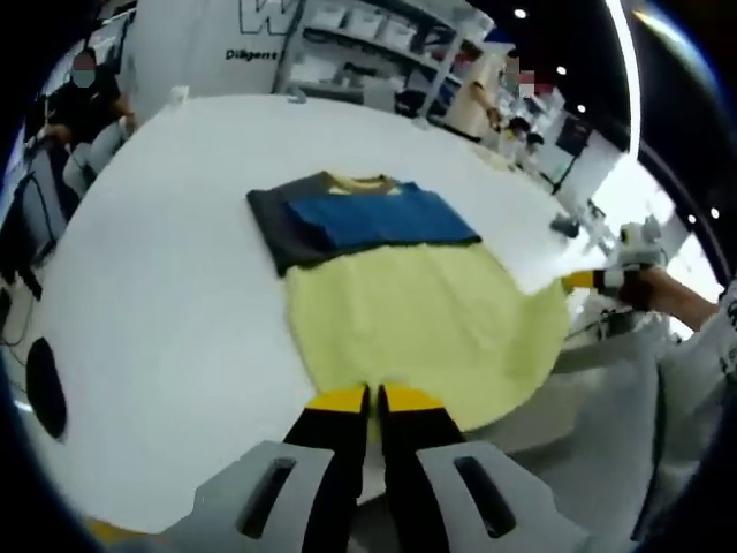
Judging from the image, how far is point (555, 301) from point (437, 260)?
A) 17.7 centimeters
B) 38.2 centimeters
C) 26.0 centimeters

A

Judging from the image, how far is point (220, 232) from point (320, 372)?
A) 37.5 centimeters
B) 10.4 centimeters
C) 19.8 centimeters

C

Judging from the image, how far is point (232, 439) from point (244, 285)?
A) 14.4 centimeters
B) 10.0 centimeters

A

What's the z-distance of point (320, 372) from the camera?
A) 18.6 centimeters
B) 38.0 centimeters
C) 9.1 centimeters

A

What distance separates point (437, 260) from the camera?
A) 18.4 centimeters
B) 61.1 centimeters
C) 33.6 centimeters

C

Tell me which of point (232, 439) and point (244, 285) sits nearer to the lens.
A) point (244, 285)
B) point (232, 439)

B

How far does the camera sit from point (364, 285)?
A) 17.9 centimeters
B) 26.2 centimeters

B

